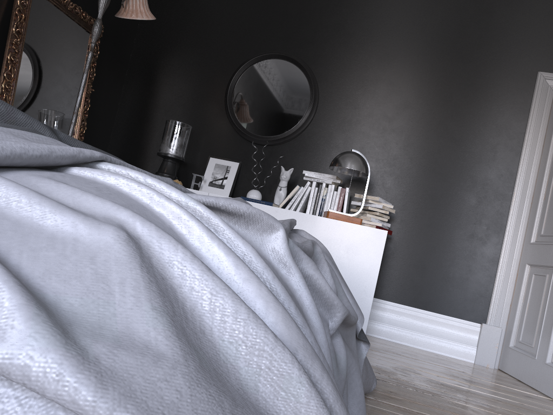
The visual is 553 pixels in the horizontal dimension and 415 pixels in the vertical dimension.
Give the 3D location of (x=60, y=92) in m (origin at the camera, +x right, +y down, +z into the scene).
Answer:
(-1.80, -1.04, 3.99)

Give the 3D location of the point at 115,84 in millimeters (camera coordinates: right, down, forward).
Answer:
(-1628, -1343, 4836)

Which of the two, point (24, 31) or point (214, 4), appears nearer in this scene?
point (24, 31)

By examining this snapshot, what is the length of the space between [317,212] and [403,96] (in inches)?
53.3

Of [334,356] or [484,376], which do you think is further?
[484,376]

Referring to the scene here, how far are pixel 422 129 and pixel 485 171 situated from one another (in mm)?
650

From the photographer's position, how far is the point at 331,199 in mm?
4033

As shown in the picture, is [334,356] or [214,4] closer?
[334,356]

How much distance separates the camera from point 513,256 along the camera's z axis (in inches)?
157

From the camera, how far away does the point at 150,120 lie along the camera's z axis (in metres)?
4.87

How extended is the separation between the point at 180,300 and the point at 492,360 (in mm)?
3948

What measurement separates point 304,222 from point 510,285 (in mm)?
1827

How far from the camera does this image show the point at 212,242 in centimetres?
78

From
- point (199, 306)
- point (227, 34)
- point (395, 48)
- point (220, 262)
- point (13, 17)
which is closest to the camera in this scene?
point (199, 306)

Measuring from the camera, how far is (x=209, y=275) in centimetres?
65

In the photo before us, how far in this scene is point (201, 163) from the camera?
4.70 metres

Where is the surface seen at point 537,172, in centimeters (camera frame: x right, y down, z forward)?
(220, -38, 403)

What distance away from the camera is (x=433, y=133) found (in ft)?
13.9

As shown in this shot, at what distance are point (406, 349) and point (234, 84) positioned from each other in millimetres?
2891

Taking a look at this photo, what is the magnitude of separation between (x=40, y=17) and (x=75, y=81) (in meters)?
0.61

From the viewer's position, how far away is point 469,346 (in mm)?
3990

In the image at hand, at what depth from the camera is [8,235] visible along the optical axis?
57 centimetres

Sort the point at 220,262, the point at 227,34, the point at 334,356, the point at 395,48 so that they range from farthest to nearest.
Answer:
the point at 227,34 → the point at 395,48 → the point at 334,356 → the point at 220,262
